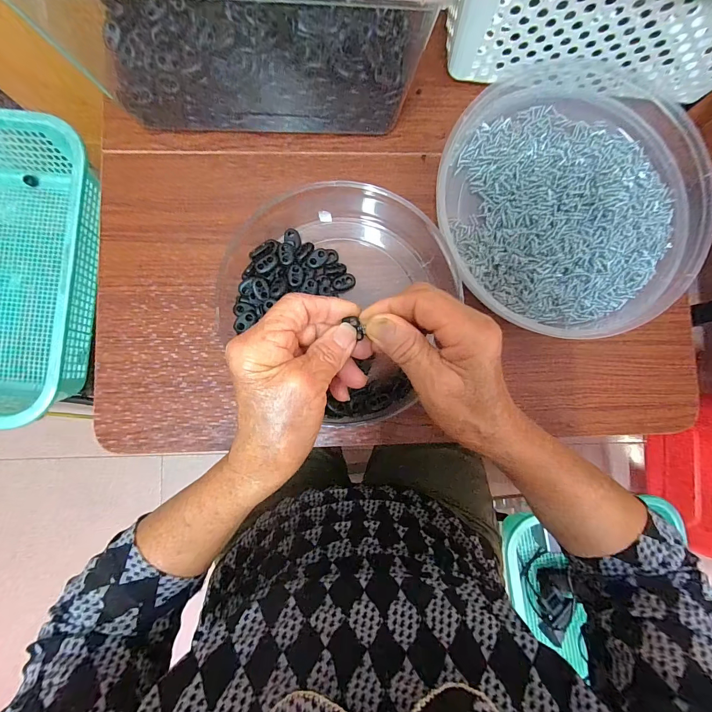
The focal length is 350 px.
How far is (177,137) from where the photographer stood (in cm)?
34.4

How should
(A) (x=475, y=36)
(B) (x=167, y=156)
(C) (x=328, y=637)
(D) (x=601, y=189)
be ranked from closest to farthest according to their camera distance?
(C) (x=328, y=637) < (D) (x=601, y=189) < (A) (x=475, y=36) < (B) (x=167, y=156)

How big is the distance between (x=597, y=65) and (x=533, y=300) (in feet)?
0.790

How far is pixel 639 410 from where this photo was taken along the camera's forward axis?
1.111 ft

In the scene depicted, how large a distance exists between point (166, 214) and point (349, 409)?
0.256m

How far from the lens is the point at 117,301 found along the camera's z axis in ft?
1.084

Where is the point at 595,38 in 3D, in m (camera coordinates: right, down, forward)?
(0.211, -0.279, 0.302)

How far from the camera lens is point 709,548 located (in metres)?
0.844

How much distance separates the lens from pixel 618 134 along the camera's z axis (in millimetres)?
328

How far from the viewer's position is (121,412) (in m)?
0.324

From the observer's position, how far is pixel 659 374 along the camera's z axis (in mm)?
339

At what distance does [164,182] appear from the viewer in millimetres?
345

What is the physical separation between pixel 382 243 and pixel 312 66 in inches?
5.88

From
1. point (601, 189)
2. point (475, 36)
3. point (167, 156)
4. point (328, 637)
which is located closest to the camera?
point (328, 637)

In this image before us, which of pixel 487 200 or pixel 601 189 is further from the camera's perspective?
pixel 487 200

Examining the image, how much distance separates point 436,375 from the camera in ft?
0.639

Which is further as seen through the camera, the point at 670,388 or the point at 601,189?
the point at 670,388

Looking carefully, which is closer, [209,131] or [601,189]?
[601,189]

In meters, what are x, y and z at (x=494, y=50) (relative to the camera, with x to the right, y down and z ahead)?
(0.130, -0.284, 0.322)

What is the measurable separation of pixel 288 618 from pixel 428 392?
18.0 cm

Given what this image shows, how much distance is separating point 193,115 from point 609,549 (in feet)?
1.633

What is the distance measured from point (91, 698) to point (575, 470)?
0.320 meters

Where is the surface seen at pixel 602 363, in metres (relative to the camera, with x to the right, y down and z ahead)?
(0.246, 0.008, 0.341)
